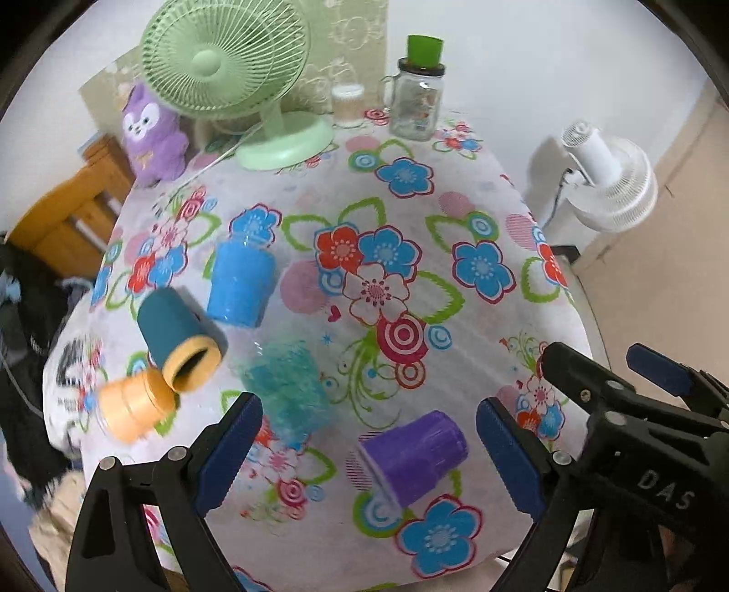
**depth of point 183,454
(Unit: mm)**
It's about 67mm away.

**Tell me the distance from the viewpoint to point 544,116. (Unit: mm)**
Looks like 455mm.

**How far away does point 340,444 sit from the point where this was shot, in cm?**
It's roughly 23.6cm from the lens.

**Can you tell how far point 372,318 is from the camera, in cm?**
Its depth is about 28.1cm.

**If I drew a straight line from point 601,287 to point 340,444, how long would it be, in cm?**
They're about 139.2cm apart.

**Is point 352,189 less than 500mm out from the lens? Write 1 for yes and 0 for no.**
1

